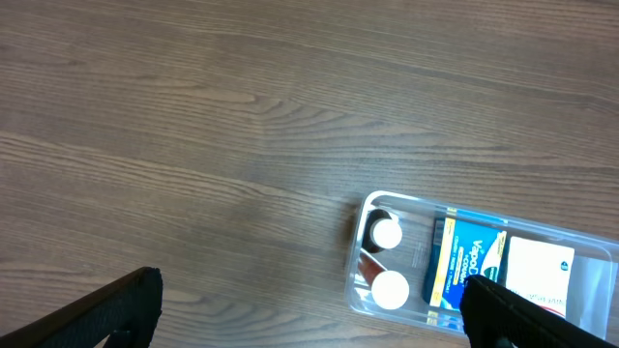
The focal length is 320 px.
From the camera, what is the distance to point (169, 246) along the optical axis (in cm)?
41.8

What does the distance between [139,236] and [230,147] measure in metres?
0.170

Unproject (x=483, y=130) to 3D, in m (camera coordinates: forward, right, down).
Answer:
(0.454, 0.249, -0.064)

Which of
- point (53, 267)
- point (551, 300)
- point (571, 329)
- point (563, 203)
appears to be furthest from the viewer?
point (563, 203)

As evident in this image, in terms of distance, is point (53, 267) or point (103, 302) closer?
point (103, 302)

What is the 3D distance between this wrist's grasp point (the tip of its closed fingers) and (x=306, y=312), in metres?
0.353

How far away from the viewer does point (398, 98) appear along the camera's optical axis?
0.454 meters

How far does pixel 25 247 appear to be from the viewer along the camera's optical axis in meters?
0.412

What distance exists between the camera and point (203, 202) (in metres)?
0.427

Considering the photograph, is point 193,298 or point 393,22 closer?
point 193,298

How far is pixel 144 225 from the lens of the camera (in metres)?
0.420

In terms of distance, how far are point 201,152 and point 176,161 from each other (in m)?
0.037

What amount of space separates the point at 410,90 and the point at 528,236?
25.8cm

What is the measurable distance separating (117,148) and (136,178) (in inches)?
2.00

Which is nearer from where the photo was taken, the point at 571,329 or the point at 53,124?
the point at 571,329

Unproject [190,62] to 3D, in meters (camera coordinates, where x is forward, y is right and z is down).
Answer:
(0.449, -0.174, -0.162)

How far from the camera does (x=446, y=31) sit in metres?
0.469

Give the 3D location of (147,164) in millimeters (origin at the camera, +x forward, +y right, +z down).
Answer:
(430, -225, -14)

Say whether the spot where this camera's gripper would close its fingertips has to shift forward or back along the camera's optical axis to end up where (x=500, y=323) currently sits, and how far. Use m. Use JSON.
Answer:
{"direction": "back", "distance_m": 0.019}

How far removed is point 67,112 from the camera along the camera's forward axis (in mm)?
435

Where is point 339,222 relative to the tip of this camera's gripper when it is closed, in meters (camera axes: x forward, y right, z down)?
(0.335, 0.040, 0.032)

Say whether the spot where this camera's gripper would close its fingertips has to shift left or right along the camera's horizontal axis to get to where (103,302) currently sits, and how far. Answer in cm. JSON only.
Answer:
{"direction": "left", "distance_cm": 4.6}

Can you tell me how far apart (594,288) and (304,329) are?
365 millimetres

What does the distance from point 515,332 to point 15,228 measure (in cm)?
55.9

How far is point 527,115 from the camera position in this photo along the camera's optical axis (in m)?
0.459

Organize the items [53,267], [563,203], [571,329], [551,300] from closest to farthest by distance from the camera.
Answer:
1. [571,329]
2. [551,300]
3. [53,267]
4. [563,203]

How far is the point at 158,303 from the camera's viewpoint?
95mm
